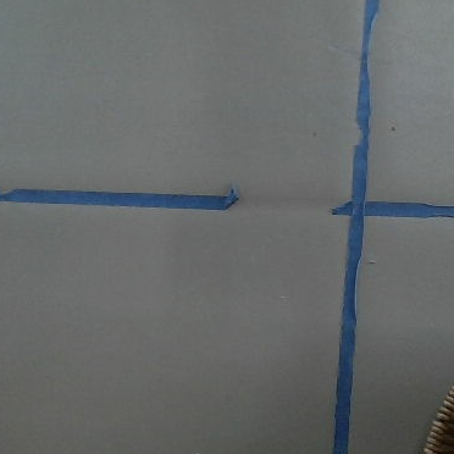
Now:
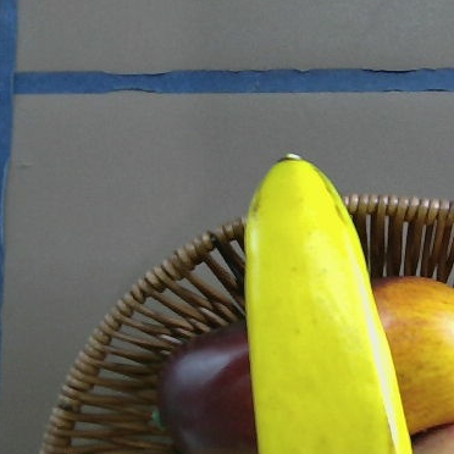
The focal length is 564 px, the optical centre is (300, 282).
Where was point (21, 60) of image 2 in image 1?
[369, 194]
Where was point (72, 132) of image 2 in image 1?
[404, 242]
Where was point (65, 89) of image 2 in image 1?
[399, 214]
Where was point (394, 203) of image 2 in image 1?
out of view
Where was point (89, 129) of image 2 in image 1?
[416, 241]
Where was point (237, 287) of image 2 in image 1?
out of view
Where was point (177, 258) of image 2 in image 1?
out of view
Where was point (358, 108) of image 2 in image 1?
out of view
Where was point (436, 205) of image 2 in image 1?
out of view
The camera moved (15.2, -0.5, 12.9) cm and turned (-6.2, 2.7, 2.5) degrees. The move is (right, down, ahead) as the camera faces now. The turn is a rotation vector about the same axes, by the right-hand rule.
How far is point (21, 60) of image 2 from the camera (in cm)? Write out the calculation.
Same point in image 1: (369, 194)
Lens distortion: small
With the camera's turn undone = (369, 194) rotated by (6.2, -2.7, -2.5) degrees = (338, 128)
Parallax in x = 338 - 21 = 317 px
Pixels from centre = 338 - 300 = 38 px
Depth = (focal length · move right - pixels from centre · move ahead) / parallax = (564 · 15.2 - 38 · 12.9) / 317 = (8572.8 - 490.2) / 317 = 8082.6 / 317 = 25.5 cm
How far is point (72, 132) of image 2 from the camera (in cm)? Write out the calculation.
Same point in image 1: (404, 242)
Lens distortion: small
With the camera's turn undone = (404, 242) rotated by (6.2, -2.7, -2.5) degrees = (375, 177)
Parallax in x = 375 - 72 = 303 px
Pixels from centre = 375 - 300 = 75 px
Depth = (focal length · move right - pixels from centre · move ahead) / parallax = (564 · 15.2 - 75 · 12.9) / 303 = (8572.8 - 967.5) / 303 = 7605.3 / 303 = 25.1 cm
